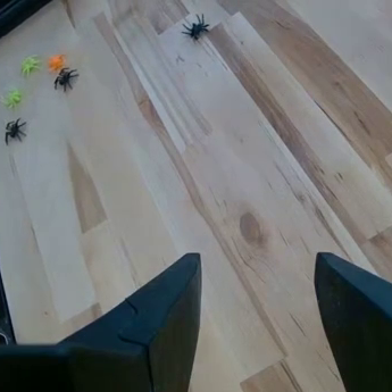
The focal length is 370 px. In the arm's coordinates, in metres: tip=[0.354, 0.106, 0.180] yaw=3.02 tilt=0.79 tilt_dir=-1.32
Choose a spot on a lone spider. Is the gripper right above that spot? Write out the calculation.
Lone spider: at (197, 27)
Where the gripper would land: (330, 312)
Gap right in the picture ≈ -0.115 m
Gap up in the picture ≈ 0.309 m
Picture right, in the arm's axes = (cos(yaw), sin(yaw)) = (cos(3.02), sin(3.02)) = (-0.993, 0.121)
Picture up, in the arm's axes = (-sin(yaw), cos(yaw)) = (-0.121, -0.993)
Move = gap right · picture right + gap up · picture up = -0.115 · (-0.993, 0.121) + 0.309 · (-0.121, -0.993) = (0.077, -0.321) m
Goal = tip + move = (0.354, 0.106) + (0.077, -0.321) = (0.431, -0.215) m
Distance to move = √(0.077² + (-0.321)²) = 0.330 m
Lined up (within 0.02 m)? 0.330 ≥ 0.02, so no
